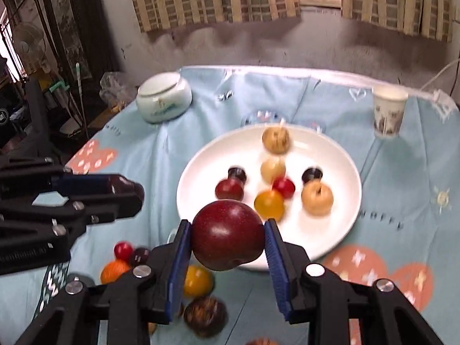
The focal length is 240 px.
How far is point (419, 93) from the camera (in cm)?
43.8
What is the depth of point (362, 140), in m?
0.378
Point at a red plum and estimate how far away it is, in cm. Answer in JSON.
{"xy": [227, 234], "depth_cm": 11.0}
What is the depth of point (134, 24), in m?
1.228
